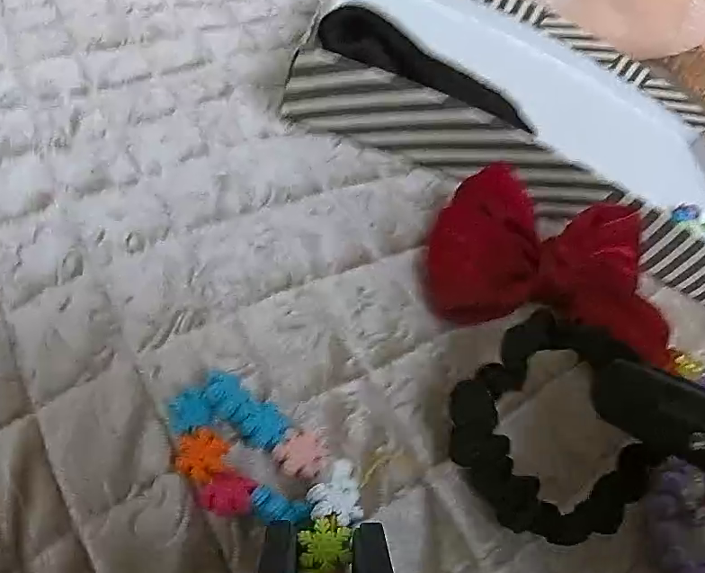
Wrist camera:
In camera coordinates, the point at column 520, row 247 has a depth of 20.2 cm.
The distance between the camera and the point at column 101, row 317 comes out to 14.9 cm.
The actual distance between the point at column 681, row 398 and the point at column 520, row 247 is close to 8.9 cm.
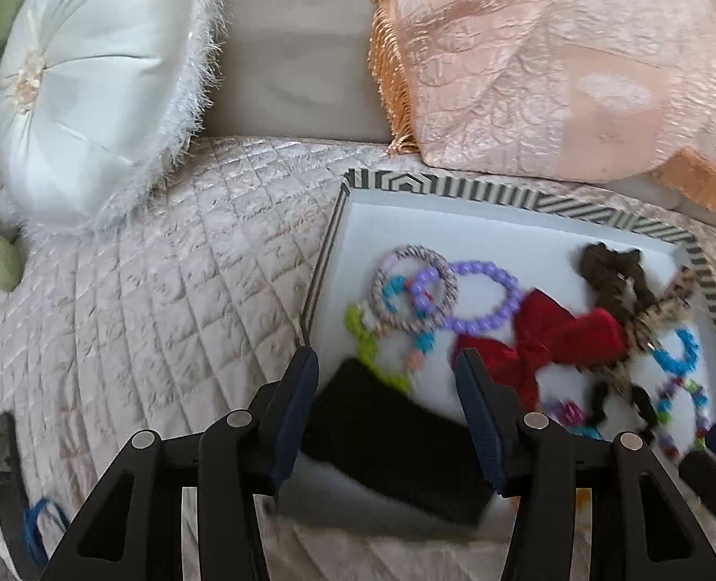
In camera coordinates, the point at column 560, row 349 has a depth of 16.9 cm.
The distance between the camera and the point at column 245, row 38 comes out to 27.4 cm.
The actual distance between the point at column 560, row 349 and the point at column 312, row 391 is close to 14.5 cm.
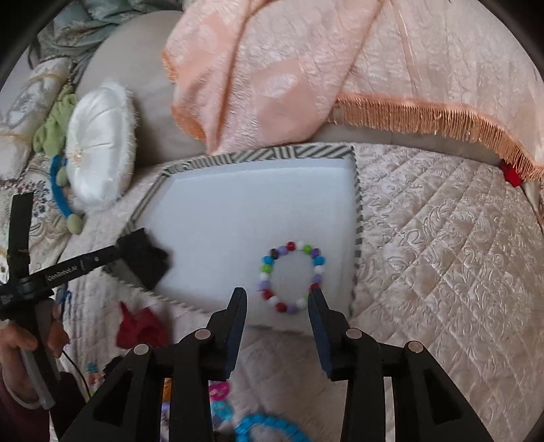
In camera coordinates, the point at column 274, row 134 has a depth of 31.9 cm.
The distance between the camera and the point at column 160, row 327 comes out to 17.5 cm.
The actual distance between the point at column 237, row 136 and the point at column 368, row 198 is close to 25.5 cm.
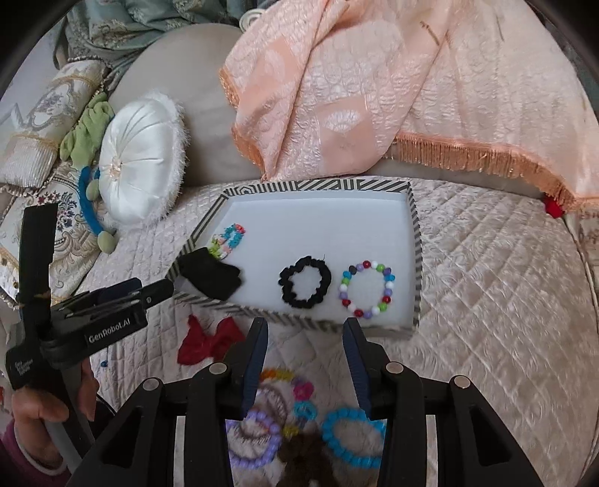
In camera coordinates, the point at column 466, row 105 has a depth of 22.0 cm.
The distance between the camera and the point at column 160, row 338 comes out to 27.8 cm.
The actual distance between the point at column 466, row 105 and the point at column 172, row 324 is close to 55.4 cm.
